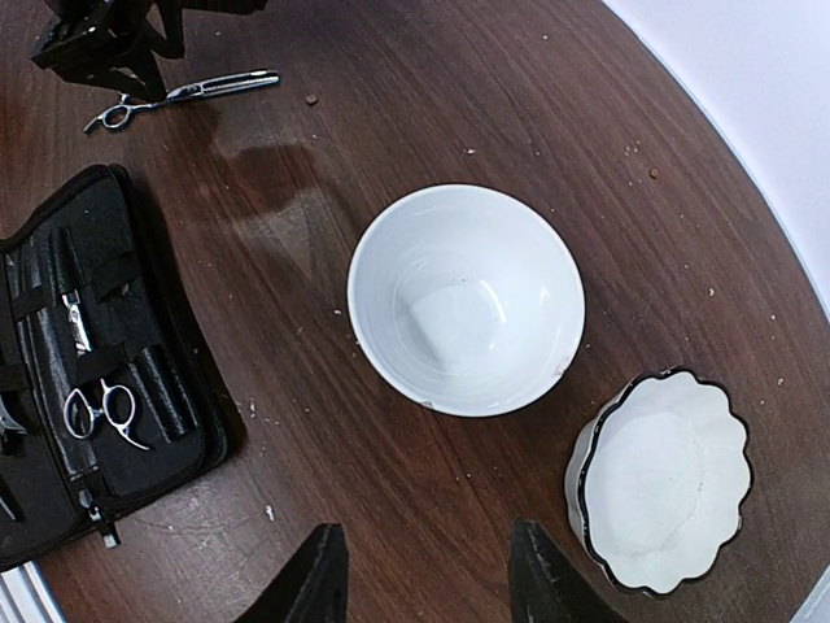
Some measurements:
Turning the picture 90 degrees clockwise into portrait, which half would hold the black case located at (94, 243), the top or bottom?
top

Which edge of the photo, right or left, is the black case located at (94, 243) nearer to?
left

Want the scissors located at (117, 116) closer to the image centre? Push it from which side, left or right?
left

